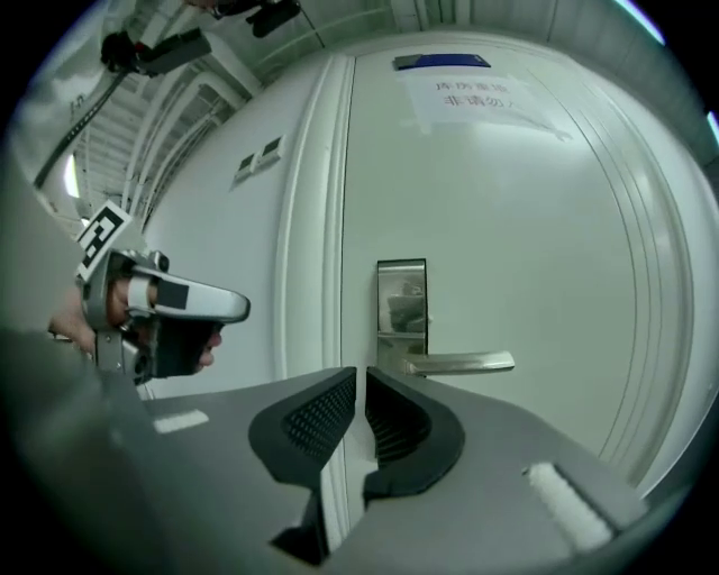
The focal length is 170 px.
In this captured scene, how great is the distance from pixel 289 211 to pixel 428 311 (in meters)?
0.283

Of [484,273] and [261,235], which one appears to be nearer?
[484,273]

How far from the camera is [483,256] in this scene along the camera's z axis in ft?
0.635

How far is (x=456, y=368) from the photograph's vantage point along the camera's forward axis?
144 mm

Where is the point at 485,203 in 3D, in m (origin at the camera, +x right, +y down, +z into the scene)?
(0.175, -0.116, 0.194)

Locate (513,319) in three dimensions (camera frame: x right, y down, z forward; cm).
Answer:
(19.6, 4.3, 17.3)

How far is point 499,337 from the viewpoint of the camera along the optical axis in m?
0.178

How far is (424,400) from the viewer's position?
6.4 centimetres

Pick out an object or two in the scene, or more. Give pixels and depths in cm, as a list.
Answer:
- lock plate (400, 297): 22.2 cm

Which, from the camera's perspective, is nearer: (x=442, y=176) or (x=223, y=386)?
(x=442, y=176)

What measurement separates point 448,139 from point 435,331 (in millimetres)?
313

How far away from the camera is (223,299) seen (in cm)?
11.7

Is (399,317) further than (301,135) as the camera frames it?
No

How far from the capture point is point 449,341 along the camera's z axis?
201mm

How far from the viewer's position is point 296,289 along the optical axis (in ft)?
0.885

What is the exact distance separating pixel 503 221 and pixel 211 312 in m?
0.343

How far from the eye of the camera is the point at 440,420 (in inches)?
1.96

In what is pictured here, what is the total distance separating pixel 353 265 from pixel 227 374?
43.5 cm
